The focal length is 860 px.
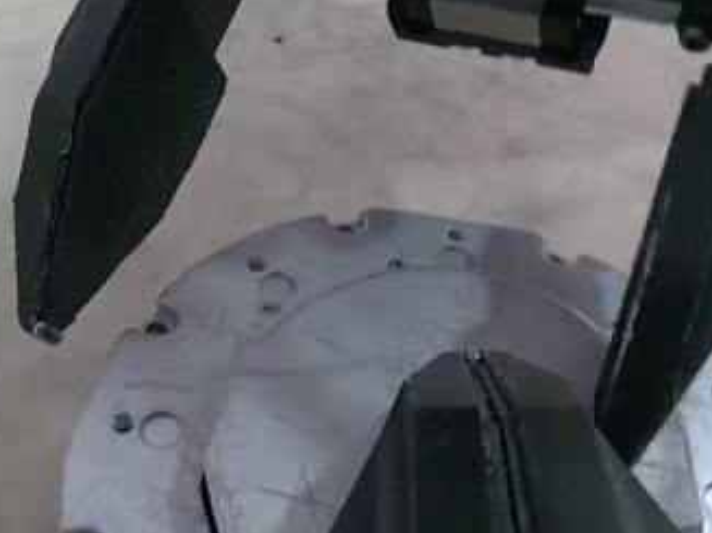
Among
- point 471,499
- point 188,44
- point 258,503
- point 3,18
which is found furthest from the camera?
point 3,18

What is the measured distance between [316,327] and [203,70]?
0.167 feet

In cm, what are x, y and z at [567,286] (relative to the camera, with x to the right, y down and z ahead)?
(3.2, 0.3, 12.8)

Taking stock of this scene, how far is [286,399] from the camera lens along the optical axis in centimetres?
11.0

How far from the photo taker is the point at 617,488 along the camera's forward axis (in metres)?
0.065

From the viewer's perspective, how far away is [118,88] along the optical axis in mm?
126

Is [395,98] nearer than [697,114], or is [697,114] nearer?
[697,114]

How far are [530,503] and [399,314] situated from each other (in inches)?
2.38

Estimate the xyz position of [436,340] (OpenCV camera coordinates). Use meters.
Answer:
(0.011, 0.010, 0.119)

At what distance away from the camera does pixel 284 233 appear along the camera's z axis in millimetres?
135

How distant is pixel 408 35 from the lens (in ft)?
0.454

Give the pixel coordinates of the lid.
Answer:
[323,436]

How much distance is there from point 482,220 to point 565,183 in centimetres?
2.5

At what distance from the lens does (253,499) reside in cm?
10.0

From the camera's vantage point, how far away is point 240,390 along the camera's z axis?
0.365 feet

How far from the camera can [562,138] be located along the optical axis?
212 millimetres

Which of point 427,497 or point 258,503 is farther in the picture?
point 258,503

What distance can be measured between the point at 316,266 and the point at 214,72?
0.134ft
